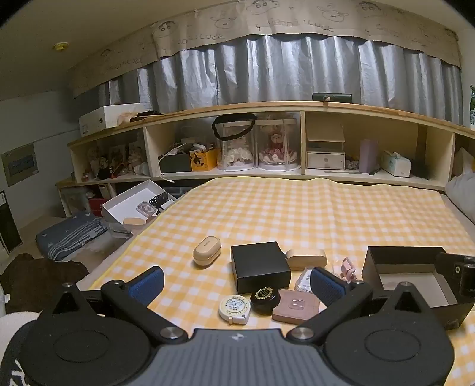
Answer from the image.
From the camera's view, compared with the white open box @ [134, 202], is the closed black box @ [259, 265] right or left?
right
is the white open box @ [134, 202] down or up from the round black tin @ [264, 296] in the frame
up
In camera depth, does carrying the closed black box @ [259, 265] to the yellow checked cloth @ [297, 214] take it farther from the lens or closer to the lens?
farther
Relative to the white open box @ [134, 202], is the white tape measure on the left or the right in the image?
right
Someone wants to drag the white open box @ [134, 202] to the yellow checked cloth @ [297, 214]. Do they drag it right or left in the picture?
right
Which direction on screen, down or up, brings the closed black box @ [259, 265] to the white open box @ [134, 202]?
up
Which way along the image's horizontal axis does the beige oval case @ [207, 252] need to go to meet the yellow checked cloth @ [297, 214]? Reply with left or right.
right
